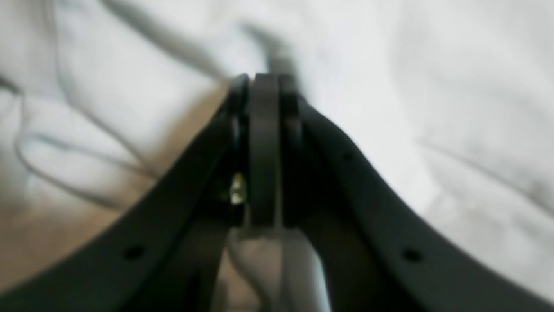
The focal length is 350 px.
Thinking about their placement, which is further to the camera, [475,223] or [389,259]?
[475,223]

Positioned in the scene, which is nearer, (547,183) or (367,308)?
(367,308)

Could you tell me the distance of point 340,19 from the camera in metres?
0.14

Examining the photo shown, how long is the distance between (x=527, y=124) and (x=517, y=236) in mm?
48

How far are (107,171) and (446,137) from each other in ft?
0.42

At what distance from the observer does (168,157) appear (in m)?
0.12

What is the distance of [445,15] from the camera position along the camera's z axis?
15.4cm

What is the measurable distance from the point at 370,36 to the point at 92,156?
11.8cm

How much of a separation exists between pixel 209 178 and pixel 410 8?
127 millimetres

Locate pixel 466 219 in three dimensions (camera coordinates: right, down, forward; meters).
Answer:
(0.077, 0.025, 0.146)

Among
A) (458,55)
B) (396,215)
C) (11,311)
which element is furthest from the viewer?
(458,55)

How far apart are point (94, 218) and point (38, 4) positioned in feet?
0.27

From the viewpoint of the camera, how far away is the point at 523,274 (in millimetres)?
146

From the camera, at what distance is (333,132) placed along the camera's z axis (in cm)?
9.2

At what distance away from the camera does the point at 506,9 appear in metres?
0.16

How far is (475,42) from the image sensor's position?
6.03 inches

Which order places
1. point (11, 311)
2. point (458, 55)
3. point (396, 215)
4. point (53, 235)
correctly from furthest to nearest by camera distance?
point (458, 55)
point (53, 235)
point (396, 215)
point (11, 311)

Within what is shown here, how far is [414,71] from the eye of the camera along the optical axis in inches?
5.86

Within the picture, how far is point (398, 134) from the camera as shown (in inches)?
5.71

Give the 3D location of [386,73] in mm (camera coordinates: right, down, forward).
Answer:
(46, -35, 148)

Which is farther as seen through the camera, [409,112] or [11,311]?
[409,112]

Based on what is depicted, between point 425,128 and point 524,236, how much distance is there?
5.9 cm

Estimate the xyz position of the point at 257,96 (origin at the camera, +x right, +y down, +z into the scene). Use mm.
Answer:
(-6, -17, 100)
